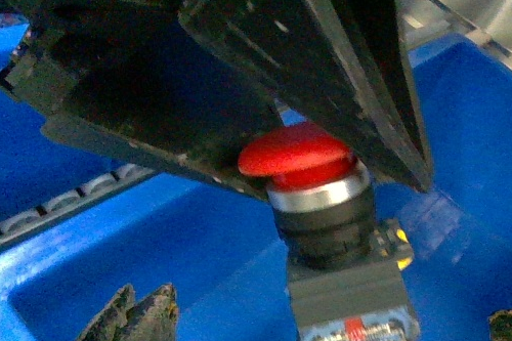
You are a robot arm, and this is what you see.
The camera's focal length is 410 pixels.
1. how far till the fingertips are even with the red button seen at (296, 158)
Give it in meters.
0.012 m
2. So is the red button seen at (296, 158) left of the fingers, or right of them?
left
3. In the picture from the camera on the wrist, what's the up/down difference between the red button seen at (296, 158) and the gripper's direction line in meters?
0.032 m up
